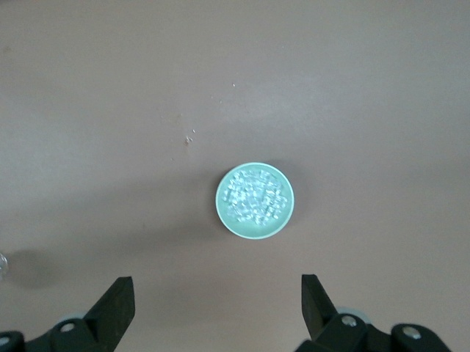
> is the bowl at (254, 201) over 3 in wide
Yes
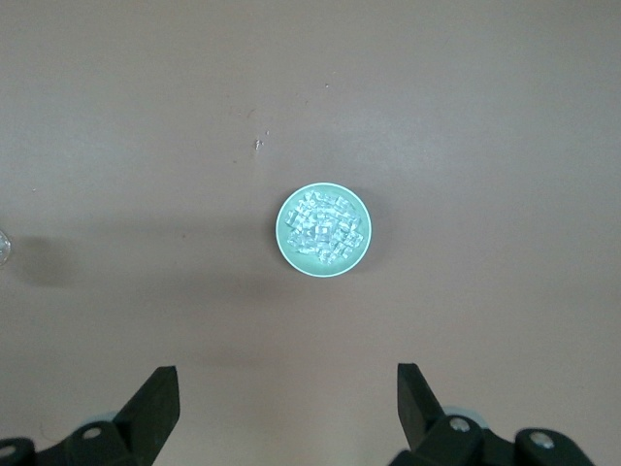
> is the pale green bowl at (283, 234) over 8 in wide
No
